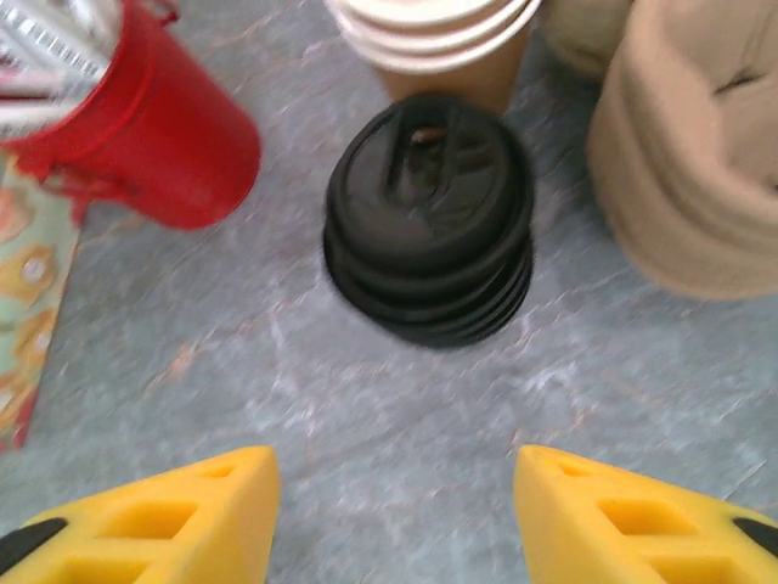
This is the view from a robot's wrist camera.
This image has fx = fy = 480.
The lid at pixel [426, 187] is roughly 7.3 cm across.
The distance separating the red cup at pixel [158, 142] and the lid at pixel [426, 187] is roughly 12.7 cm.
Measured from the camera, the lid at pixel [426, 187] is 19.4 cm away.
